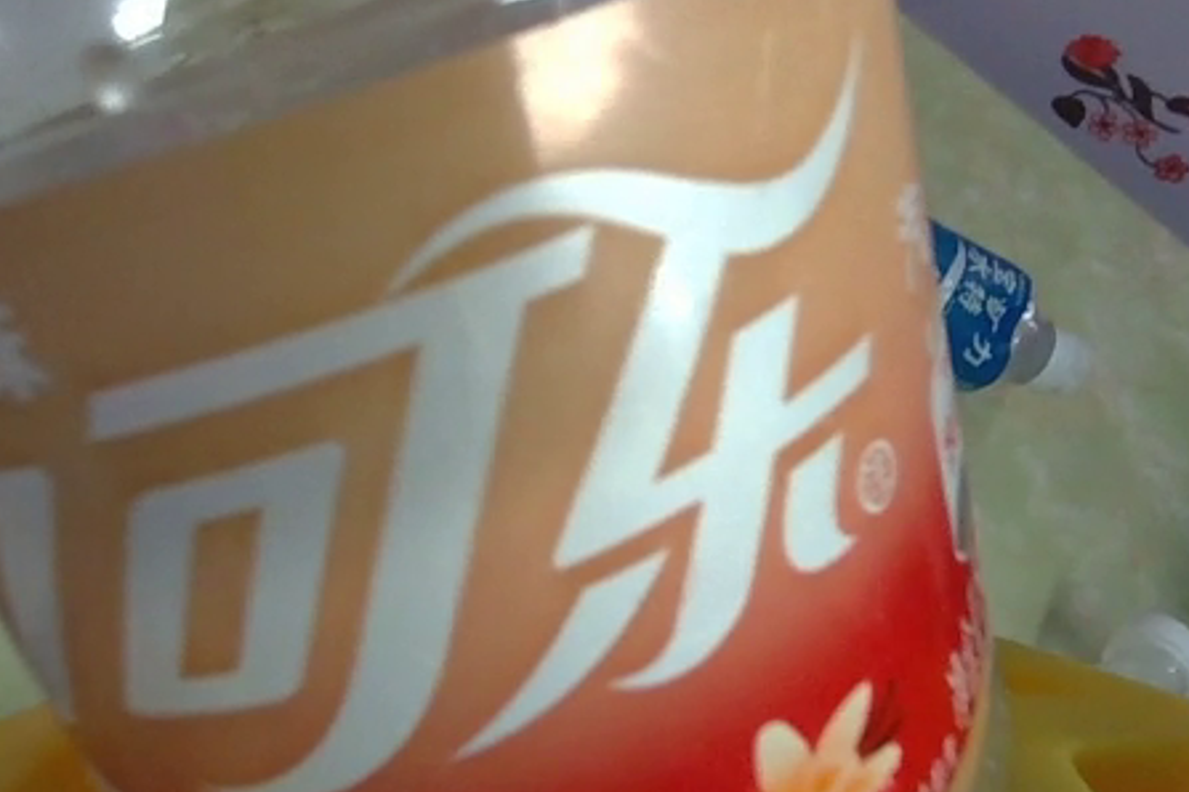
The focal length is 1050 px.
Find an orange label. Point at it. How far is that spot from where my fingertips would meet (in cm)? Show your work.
Where the fingertips would meet: pixel (634, 615), depth ≈ 9.5 cm
Orange label: pixel (429, 455), depth ≈ 4.8 cm
Forward = object depth - fingertip depth = 4.8 - 9.5 = -4.7 cm
Right of the fingertips ≈ -1.0 cm
Down from the fingertips ≈ -2.2 cm
Straight-line distance = √(forward² + right² + down²) = √((-4.7)² + (-1.0)² + (-2.2)²) = 5.3 cm
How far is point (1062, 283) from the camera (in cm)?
55.9
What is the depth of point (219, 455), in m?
0.047
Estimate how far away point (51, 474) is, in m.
0.049
